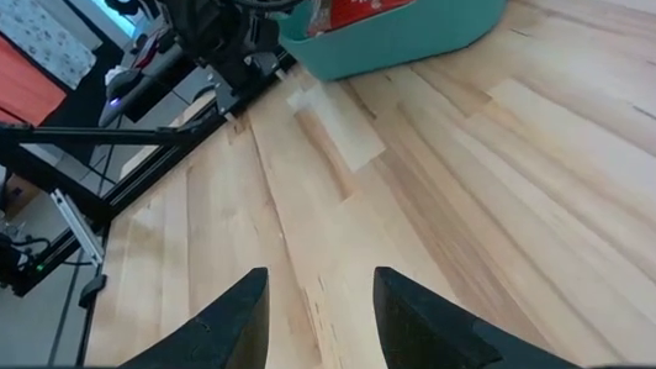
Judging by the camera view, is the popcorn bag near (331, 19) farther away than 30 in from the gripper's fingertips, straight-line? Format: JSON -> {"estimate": false}
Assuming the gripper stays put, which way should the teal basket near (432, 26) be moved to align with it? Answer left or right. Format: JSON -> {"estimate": "left"}
